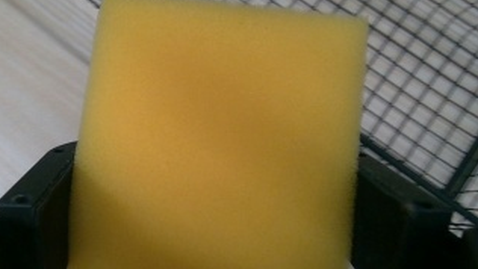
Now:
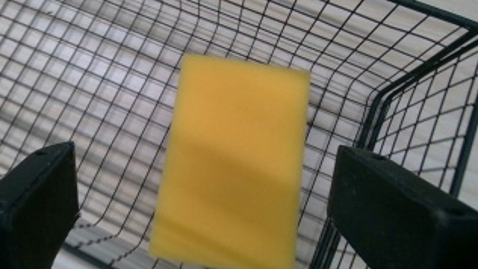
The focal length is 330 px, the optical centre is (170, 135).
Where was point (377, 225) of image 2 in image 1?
on the gripper
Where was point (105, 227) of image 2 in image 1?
hidden
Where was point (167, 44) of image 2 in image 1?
out of view
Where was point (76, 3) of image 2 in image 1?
out of view
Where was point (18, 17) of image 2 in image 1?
out of view
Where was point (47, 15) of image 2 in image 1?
out of view
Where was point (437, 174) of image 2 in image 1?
out of view
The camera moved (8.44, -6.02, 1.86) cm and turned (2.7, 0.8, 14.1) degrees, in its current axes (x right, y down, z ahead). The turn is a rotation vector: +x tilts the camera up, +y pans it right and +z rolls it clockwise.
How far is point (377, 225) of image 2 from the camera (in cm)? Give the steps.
Same point in image 1: it moves with the camera, so can't triangulate
Estimated depth: about 7.6 cm
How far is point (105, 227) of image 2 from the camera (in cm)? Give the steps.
Same point in image 1: hidden, so can't triangulate
Estimated depth: about 19.2 cm
